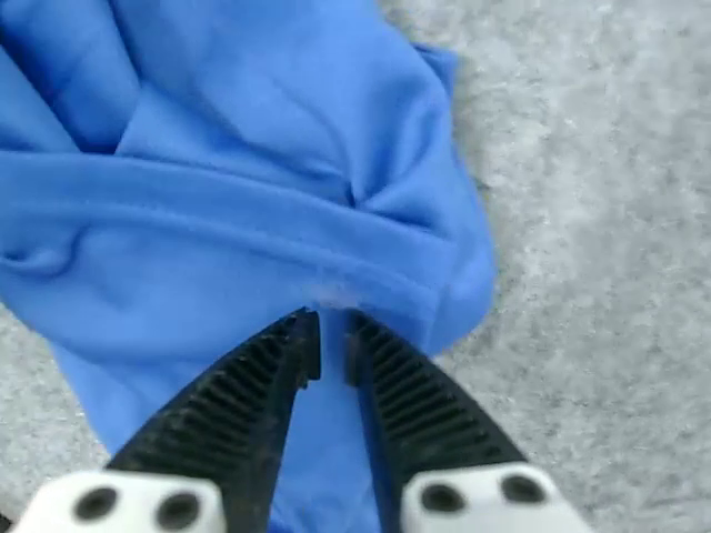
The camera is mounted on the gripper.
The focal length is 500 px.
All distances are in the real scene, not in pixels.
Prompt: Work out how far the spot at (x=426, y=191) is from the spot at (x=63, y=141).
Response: Approx. 0.093 m

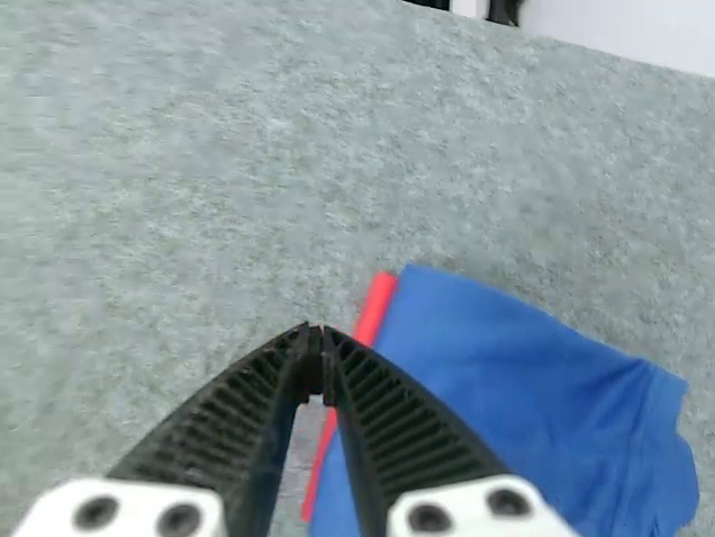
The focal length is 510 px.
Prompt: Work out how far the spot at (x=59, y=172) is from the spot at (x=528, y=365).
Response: Approx. 0.291 m

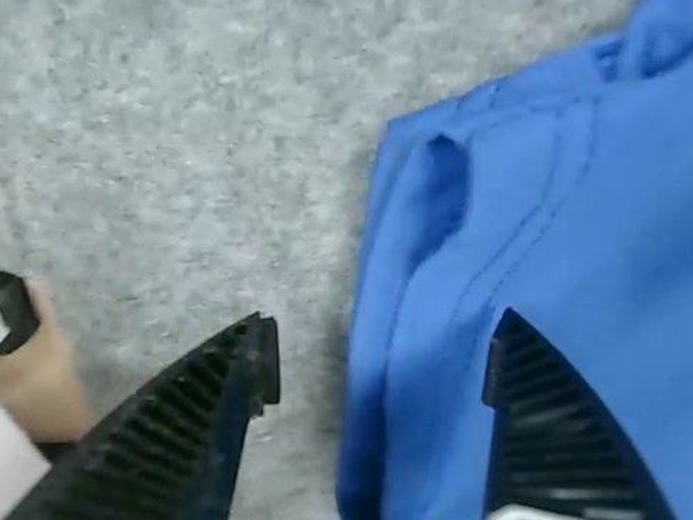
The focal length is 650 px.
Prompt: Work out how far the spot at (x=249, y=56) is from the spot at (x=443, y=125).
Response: Approx. 0.036 m

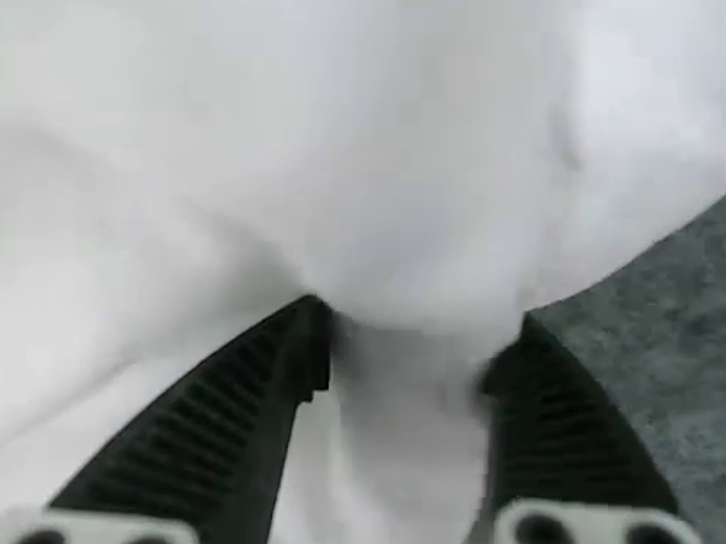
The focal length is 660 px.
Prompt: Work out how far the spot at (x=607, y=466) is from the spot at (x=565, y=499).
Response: Approx. 0.009 m

